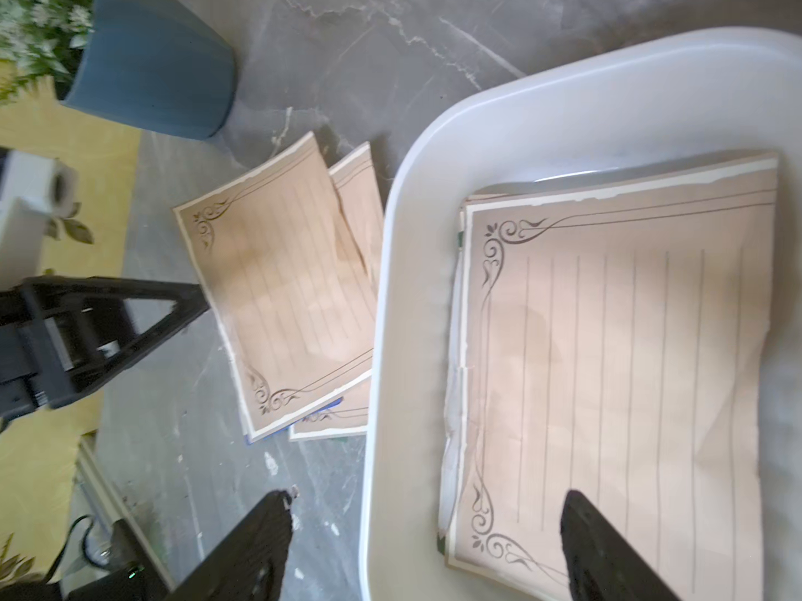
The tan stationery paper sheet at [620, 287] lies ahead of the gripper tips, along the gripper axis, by 9.0cm.
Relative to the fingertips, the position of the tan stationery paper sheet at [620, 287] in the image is higher.
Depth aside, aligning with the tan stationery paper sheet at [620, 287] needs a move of 9.0cm to the right and 1.8cm up.
